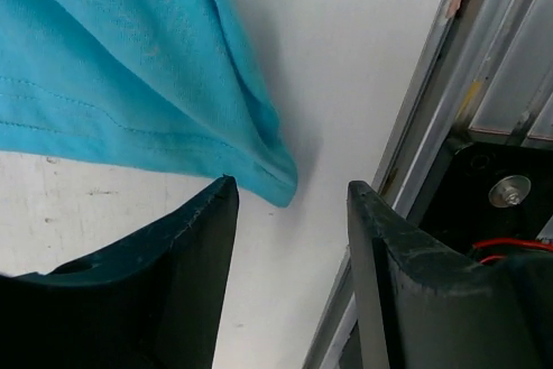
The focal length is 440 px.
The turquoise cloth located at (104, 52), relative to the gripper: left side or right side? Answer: left
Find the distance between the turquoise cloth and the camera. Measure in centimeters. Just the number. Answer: 14.3
